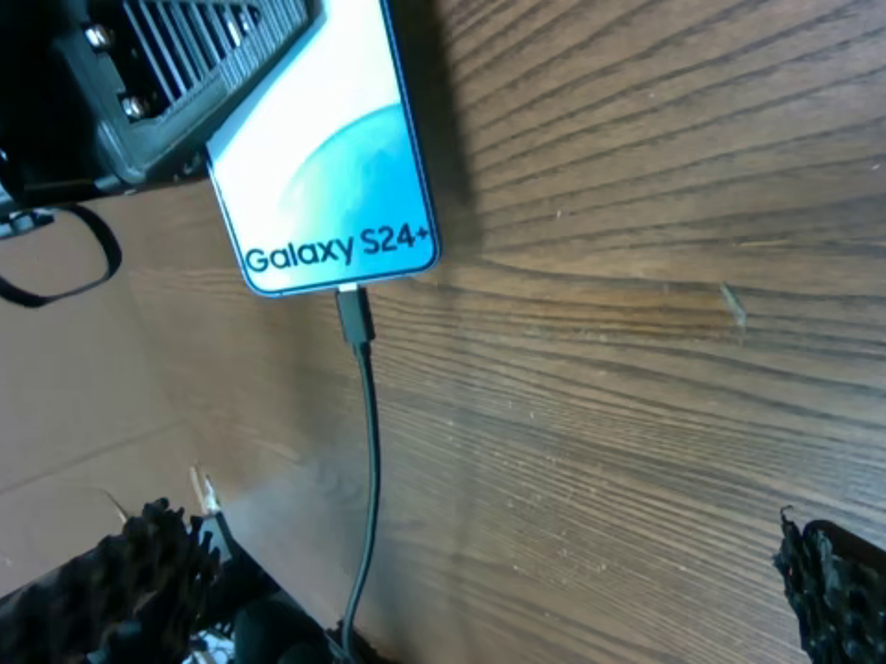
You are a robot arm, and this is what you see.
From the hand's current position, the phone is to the left.
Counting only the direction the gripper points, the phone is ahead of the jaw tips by 13.4cm.
